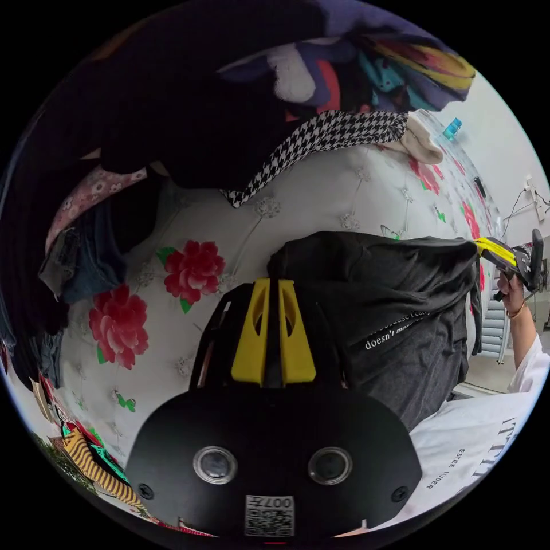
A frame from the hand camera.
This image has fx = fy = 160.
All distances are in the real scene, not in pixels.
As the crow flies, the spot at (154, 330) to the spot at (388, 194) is 503 mm.
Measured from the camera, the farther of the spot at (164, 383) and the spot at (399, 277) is the spot at (399, 277).
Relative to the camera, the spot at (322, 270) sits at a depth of 232 mm.
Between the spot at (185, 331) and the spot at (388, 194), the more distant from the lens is the spot at (388, 194).
